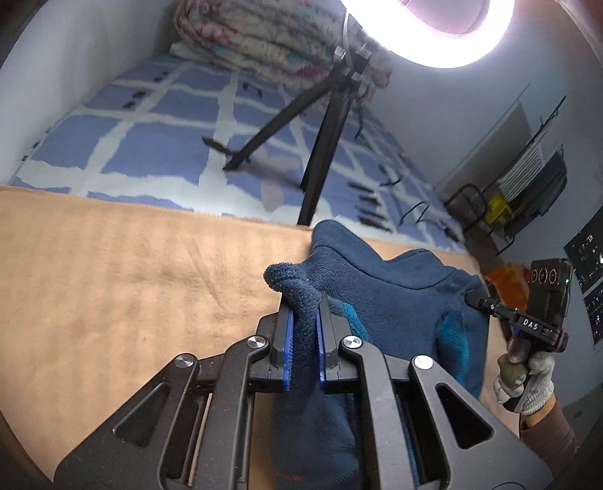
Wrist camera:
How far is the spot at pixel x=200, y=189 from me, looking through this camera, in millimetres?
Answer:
221 mm
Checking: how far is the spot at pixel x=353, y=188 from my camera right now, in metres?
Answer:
0.393 m
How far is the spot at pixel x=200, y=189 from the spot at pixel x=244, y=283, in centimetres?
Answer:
12.1 cm
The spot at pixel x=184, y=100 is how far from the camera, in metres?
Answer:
0.319 m
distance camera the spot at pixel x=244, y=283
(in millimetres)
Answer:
163 mm
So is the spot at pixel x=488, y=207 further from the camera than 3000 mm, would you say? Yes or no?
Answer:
no
